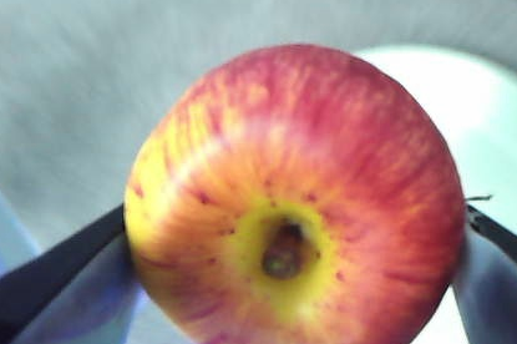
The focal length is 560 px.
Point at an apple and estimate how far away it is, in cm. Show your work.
Position in the image: (294, 202)
Edges: (170, 110), (427, 318)
Apparent size = sqrt((427 - 170)^2 + (318 - 110)^2) = 331 px
True size: about 6.9 cm
Distance = focal length * true size / apparent size = 560 * 6.9 / 331 = 11.7 cm
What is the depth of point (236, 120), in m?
0.11
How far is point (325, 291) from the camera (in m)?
0.12
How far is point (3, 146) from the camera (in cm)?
38.1
